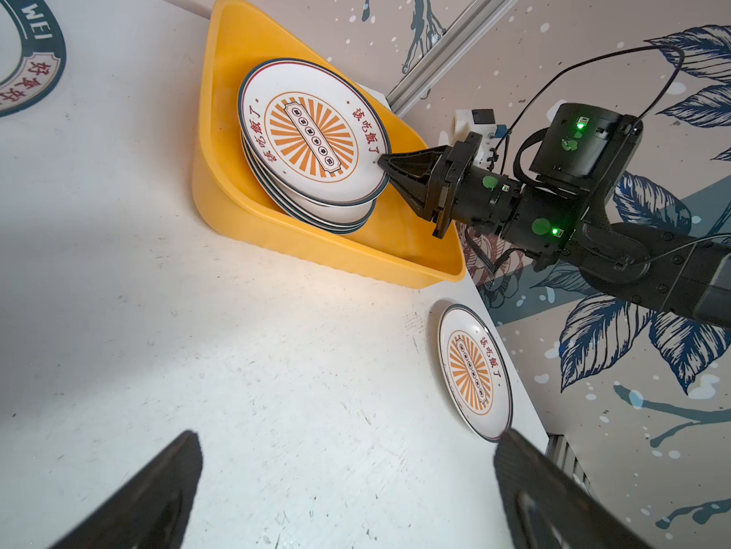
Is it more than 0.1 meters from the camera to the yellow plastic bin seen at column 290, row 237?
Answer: yep
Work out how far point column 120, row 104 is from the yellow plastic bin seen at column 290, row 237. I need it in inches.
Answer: 7.0 inches
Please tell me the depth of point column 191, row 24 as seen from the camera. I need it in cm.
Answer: 34.0 centimeters
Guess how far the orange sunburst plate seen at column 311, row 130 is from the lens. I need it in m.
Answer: 0.354 meters
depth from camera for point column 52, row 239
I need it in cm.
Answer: 18.4 centimeters
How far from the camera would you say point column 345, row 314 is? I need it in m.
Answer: 0.338 meters
